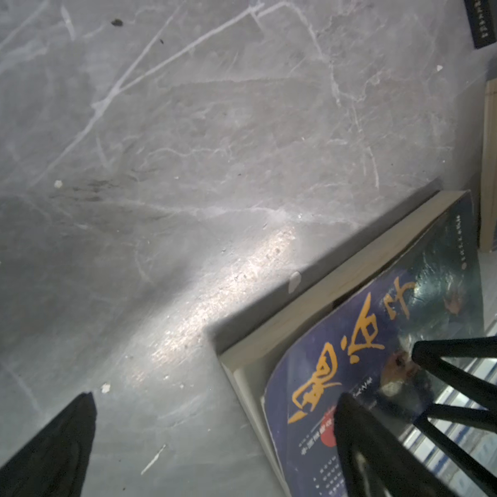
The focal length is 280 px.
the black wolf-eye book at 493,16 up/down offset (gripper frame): up: 14 cm
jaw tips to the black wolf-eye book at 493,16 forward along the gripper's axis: 17 cm
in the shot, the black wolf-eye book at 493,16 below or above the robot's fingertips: above
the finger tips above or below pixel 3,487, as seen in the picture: above
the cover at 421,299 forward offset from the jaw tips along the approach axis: 10 cm
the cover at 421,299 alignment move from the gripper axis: right: 15 cm and down: 3 cm
